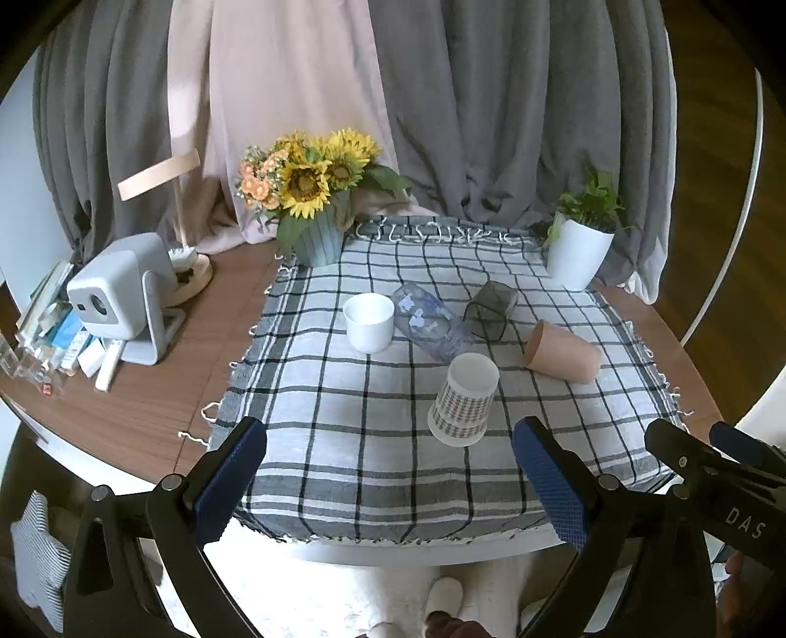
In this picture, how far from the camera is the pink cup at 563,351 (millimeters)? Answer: 358 millimeters
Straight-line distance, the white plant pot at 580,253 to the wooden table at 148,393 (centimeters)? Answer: 81.8 centimeters
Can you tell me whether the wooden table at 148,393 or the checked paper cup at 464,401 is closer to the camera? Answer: the checked paper cup
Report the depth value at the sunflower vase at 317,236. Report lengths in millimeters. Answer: 544 millimeters
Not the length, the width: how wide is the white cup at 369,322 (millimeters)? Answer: 62 millimeters
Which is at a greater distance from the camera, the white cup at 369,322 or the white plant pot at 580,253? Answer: the white plant pot
